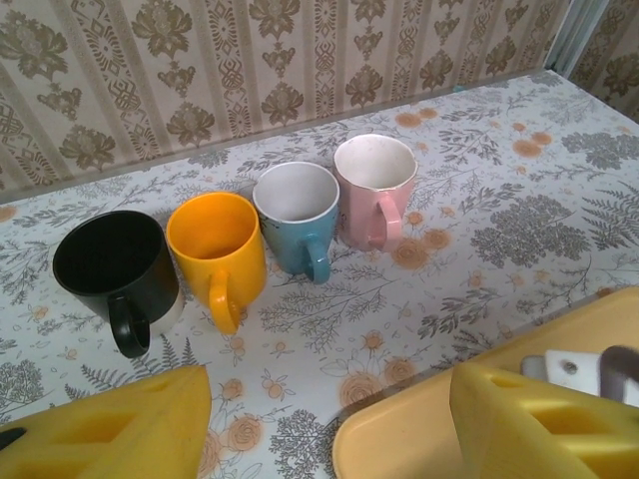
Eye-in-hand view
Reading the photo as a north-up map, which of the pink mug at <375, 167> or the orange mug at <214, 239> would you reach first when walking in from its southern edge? The orange mug.
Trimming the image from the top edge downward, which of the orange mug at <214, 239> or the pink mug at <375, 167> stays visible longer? The orange mug.
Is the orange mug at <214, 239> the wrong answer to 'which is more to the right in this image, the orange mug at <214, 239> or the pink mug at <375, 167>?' Yes.
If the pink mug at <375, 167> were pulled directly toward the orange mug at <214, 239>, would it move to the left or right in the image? Left.
